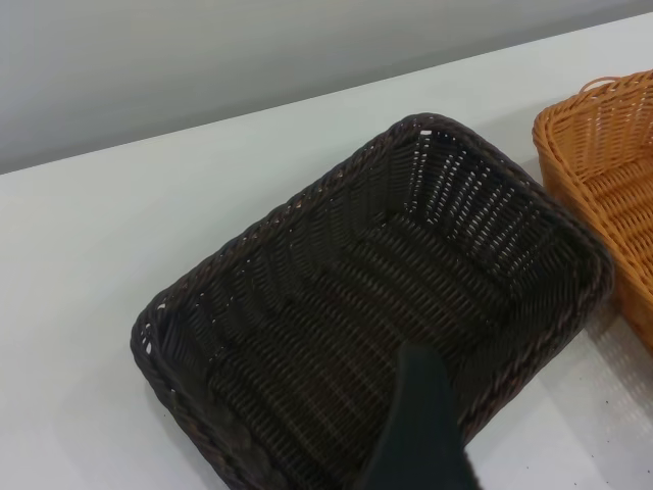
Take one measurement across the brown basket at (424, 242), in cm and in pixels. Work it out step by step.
Real size ≈ 30.1 cm
Edges: (200, 451), (546, 195)
Size in the image = √((546 − 200)² + (451 − 195)²) = 430 px
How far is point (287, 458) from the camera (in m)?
0.452
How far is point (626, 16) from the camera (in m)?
0.829
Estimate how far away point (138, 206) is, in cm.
57.8
